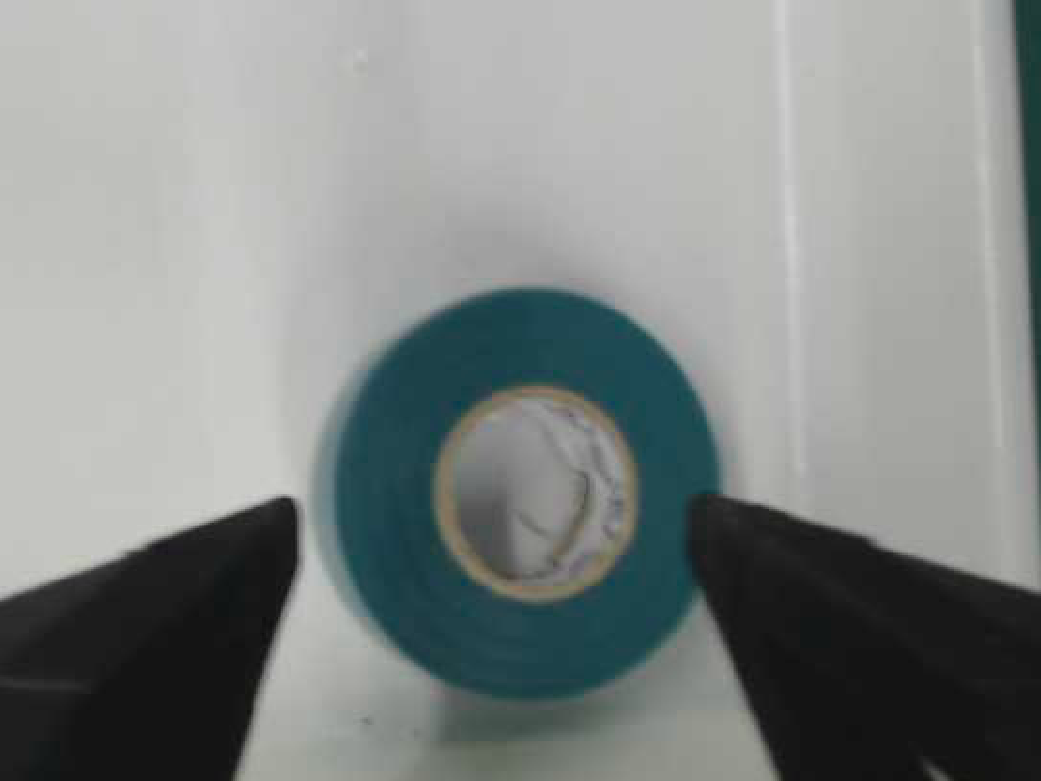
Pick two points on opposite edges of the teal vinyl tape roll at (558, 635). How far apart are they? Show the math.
True span ≈ 7.1 cm
Edge pixels: (477, 691), (564, 294)
Apparent span = √((564 − 477)² + (691 − 294)²) = 406 px
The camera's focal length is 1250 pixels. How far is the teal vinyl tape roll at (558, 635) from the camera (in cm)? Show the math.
Depth = focal length × true span / apparent span = 1250 × 7.1 / 406 = 21.9 cm
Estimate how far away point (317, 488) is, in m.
0.223
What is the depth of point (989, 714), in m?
0.088
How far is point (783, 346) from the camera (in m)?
0.256
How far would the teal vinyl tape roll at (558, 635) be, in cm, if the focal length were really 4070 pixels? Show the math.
Depth = focal length × true span / apparent span = 4070 × 7.1 / 406 = 71.2 cm
